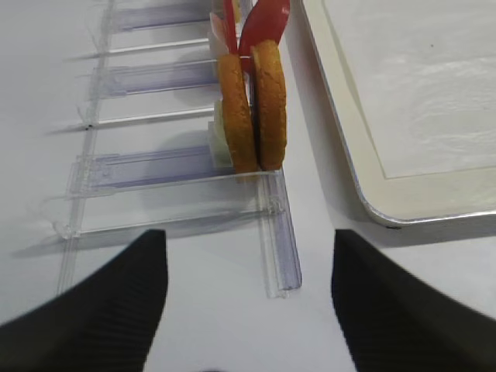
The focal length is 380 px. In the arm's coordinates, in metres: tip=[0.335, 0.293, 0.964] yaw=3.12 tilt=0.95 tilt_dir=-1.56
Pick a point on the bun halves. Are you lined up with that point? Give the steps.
Bun halves: pixel (270, 108)
Where the gripper would land if it went straight down: (260, 342)
Error right in the image ≈ 0.011 m
Error up in the image ≈ 0.125 m
Image right, in the arm's axes = (cos(yaw), sin(yaw)) = (cos(3.12), sin(3.12)) = (-1.000, 0.022)
Image up, in the arm's axes = (-sin(yaw), cos(yaw)) = (-0.022, -1.000)
Move = error right * image right + error up * image up = 0.011 * (-1.000, 0.022) + 0.125 * (-0.022, -1.000) = (-0.014, -0.125) m
Target = tip + move = (0.335, 0.293) + (-0.014, -0.125) = (0.321, 0.168) m
Distance to move = sqrt((-0.014)^2 + (-0.125)^2) = 0.126 m
Lined up (within 0.02 m)? 0.126 >= 0.02, so no
